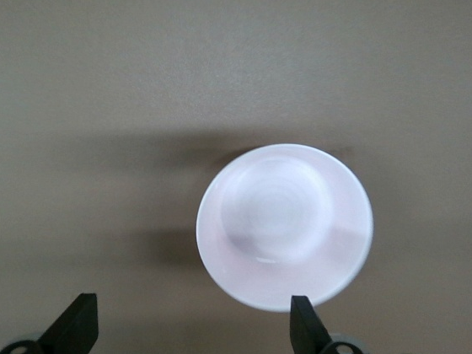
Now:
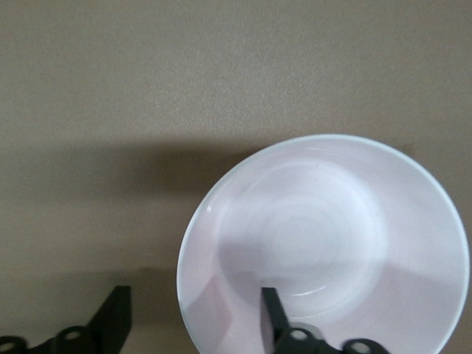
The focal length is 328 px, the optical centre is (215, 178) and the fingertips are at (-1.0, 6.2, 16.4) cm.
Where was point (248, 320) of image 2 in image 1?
[242, 262]
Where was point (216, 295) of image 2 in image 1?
[220, 245]
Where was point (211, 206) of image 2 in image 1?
[217, 185]
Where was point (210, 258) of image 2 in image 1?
[216, 220]
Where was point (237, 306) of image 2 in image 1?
[233, 251]
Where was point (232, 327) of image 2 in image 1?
[231, 265]
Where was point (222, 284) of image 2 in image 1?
[223, 237]
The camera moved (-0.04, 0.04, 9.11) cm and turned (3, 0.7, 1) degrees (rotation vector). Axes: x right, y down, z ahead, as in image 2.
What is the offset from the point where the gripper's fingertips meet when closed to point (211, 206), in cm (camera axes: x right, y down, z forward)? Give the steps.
Match in image 1: (217, 185)
Lens distortion: small, but the parallax is too slight for a reliable depth
Depth ≈ 16.8 cm
Right of the camera = (x - centre x) · depth / focal length = (211 - 215) · 16.8 / 328 = -0.2 cm
Down from the camera = (y - centre y) · depth / focal length = (206 - 178) · 16.8 / 328 = 1.4 cm
From the fingertips = (right, down, depth) - fingertips = (-0.2, 1.4, 16.8) - (-1.0, 6.2, 16.4) = (0.8, -4.8, 0.4) cm
Between the fingers? no
